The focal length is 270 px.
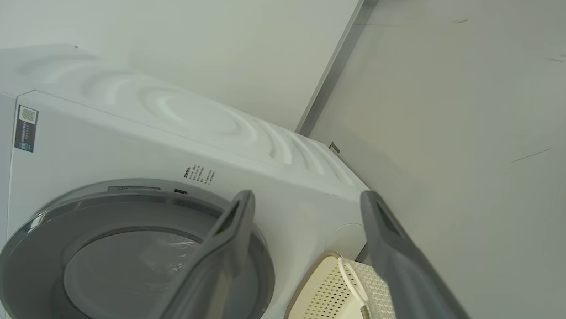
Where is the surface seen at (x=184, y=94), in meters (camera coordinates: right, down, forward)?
(-0.248, -0.164, 0.702)

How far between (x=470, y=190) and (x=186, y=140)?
488 mm

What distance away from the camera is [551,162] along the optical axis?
353mm

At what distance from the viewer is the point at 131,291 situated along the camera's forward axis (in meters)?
0.57

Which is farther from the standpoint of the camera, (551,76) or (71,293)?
(71,293)

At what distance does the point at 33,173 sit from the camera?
1.254ft

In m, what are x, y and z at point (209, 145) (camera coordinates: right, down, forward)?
(-0.126, -0.025, 0.475)

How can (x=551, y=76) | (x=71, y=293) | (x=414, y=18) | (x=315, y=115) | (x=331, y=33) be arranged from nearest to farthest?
(x=551, y=76)
(x=71, y=293)
(x=414, y=18)
(x=331, y=33)
(x=315, y=115)

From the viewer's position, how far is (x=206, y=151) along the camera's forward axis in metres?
0.44

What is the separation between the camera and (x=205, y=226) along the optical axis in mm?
438

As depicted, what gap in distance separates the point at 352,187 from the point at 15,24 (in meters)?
0.97

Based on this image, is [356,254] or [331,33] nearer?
[356,254]

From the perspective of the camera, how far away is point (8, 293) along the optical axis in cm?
40.2

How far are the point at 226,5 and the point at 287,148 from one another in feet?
1.67

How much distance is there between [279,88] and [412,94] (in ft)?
1.59

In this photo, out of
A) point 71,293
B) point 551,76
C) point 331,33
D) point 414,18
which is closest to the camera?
point 551,76

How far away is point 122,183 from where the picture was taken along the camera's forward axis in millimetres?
422

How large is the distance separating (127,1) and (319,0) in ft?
1.89

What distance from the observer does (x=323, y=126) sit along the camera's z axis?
3.447ft

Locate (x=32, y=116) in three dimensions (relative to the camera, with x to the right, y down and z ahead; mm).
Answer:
(-325, -55, 357)

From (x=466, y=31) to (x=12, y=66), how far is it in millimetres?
839

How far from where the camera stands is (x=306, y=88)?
102.7 cm

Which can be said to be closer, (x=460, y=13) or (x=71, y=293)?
(x=71, y=293)
